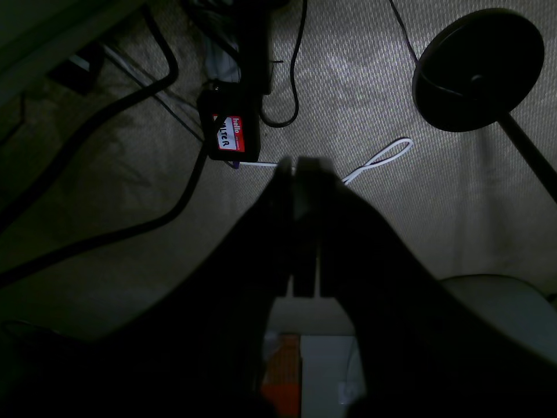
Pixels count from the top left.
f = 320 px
### How far is the spot at column 361, row 26 from me, looking through this camera? Give it in cm. Answer in JSON.
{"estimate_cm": 52.2}

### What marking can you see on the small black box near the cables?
It has a red label with white lettering on it.

### What's the camera's distance to the spot at column 501, row 151? Give it in cm. Answer in JSON.
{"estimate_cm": 66.1}

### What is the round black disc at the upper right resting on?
The carpeted floor

### How much depth separates the beige carpeted floor at column 344, row 75 from the spot at column 172, row 201? Give it in cm. Answer in JSON.
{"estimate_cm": 22.5}

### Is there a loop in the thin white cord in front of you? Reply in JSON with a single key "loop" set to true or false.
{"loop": true}

